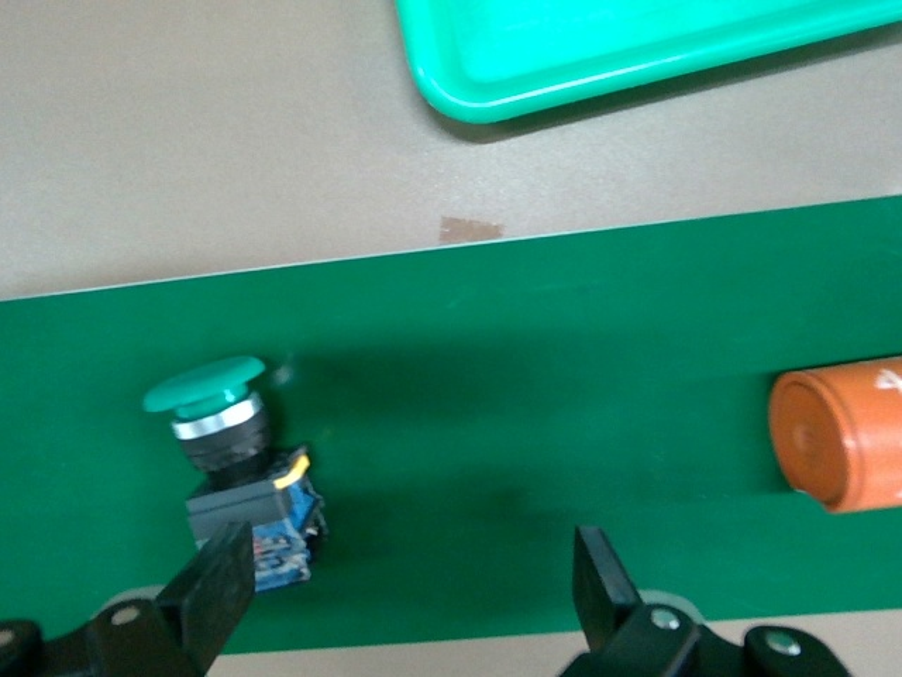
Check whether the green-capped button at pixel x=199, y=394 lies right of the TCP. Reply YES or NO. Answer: NO
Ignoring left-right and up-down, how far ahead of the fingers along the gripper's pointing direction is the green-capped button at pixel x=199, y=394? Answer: Roughly 0.8in
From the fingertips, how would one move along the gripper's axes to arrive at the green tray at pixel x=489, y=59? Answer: Right 1.1in / up 6.9in / forward 3.9in
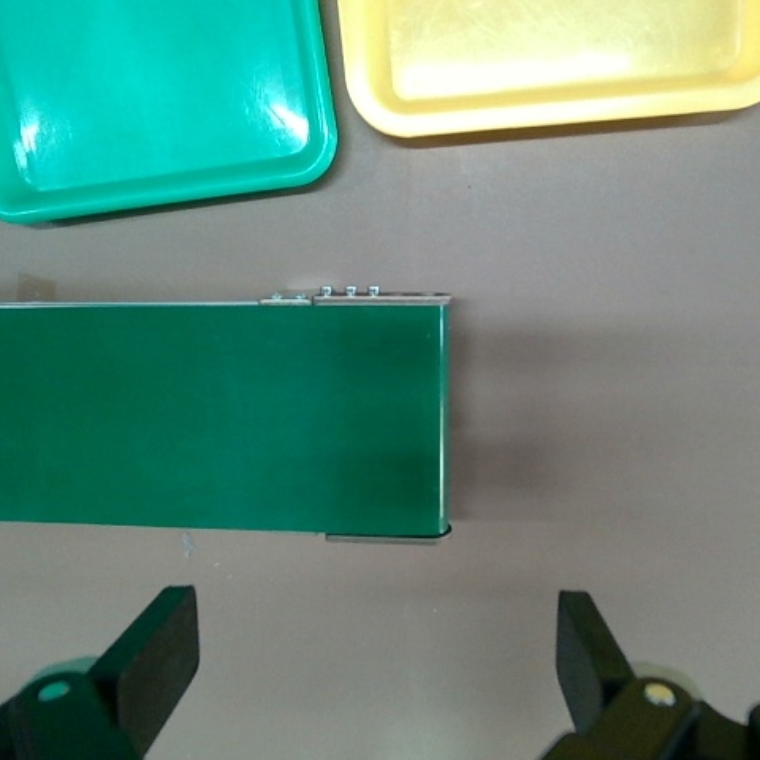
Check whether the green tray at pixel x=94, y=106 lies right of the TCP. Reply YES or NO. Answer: NO
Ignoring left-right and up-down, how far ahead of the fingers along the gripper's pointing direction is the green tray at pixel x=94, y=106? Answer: Roughly 10.8in
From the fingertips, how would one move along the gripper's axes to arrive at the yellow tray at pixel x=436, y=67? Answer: Right 0.8in / up 9.1in / forward 9.8in
